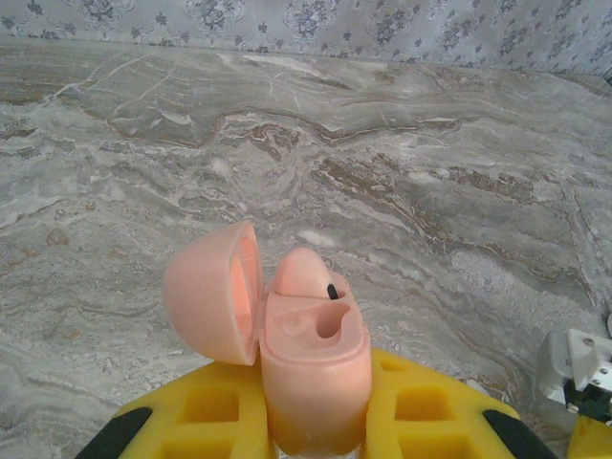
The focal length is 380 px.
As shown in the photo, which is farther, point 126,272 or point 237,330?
point 126,272

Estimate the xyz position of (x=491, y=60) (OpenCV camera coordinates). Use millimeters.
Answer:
(299, -279, 612)

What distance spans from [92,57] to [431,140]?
381 mm

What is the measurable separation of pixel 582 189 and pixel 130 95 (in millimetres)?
553

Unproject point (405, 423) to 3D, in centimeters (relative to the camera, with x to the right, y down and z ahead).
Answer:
(1.5, 3.1, 6.0)

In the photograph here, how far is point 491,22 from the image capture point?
54.6 cm

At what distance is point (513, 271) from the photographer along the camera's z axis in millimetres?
379

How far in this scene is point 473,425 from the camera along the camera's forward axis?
59mm

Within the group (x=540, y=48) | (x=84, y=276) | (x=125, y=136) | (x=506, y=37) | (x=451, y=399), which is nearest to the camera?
(x=451, y=399)

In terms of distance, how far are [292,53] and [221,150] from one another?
219mm

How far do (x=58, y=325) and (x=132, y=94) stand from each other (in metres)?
0.230

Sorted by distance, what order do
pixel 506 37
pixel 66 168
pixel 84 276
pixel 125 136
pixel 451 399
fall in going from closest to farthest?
pixel 451 399 → pixel 84 276 → pixel 66 168 → pixel 125 136 → pixel 506 37

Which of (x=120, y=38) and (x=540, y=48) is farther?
(x=540, y=48)

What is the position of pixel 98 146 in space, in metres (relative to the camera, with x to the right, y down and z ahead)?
(-0.184, -0.072, 0.322)

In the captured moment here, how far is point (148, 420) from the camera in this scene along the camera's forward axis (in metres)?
0.061

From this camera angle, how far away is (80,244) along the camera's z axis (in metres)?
0.275

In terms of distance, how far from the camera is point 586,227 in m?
0.448

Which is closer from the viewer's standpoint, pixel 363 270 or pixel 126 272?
pixel 126 272

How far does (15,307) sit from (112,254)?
6.6cm

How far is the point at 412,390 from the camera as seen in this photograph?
2.73 inches

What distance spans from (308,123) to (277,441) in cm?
37.4

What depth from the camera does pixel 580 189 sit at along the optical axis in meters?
0.486

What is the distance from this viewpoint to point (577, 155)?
0.528 metres
